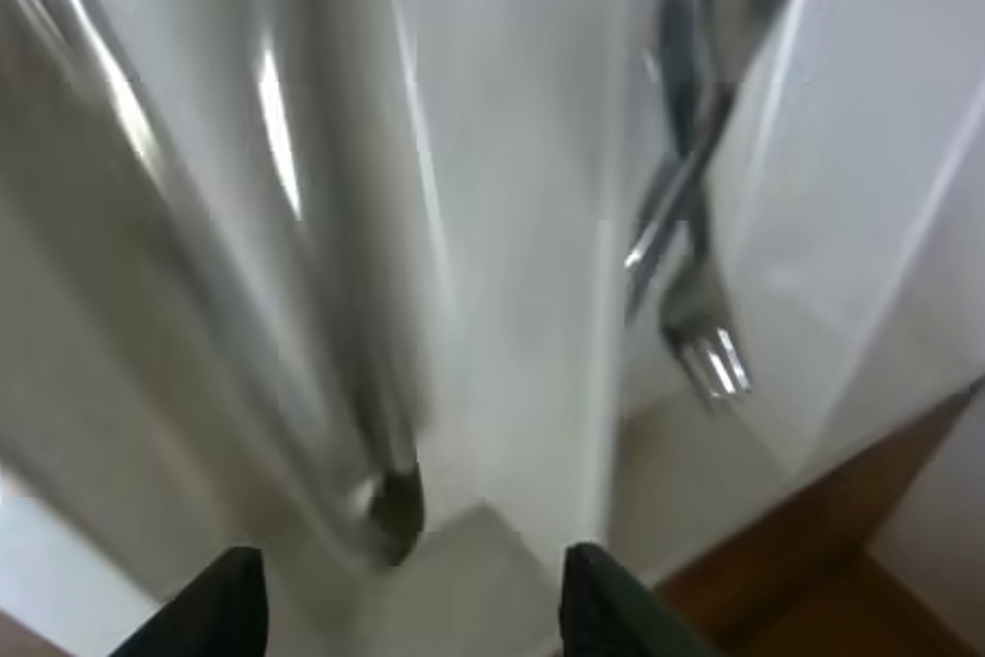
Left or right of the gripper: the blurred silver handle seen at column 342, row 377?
Left
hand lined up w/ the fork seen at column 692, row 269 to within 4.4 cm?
No
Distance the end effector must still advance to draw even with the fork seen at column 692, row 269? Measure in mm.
About 143 mm
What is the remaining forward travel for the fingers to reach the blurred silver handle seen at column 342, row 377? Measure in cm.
About 8.8 cm
